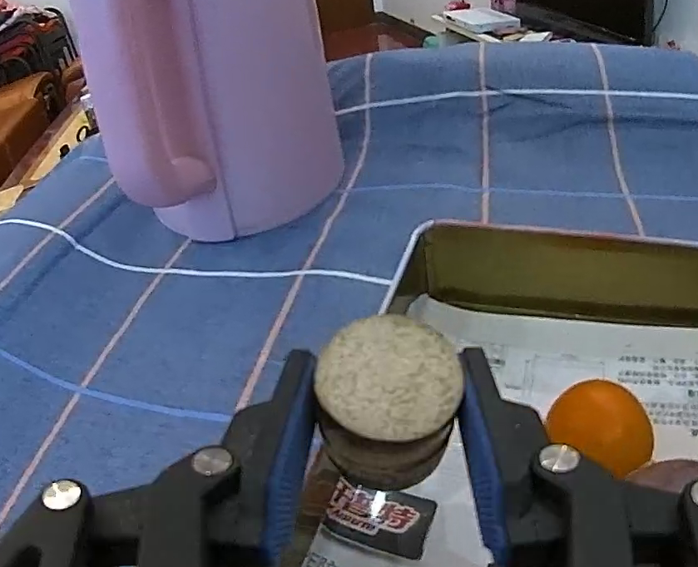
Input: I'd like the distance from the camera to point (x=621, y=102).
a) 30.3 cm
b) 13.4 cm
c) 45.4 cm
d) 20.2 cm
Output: a
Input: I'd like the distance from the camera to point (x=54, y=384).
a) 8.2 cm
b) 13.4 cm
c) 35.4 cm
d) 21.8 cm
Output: d
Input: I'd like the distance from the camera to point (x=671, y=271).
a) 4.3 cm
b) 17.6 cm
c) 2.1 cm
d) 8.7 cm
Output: b
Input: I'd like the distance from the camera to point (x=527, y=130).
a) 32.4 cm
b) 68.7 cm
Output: a
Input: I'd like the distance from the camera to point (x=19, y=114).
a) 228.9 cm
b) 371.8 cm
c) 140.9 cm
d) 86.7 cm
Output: a
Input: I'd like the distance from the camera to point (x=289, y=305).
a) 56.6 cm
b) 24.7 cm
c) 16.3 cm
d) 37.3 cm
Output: b
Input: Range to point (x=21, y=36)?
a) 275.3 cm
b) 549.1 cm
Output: a
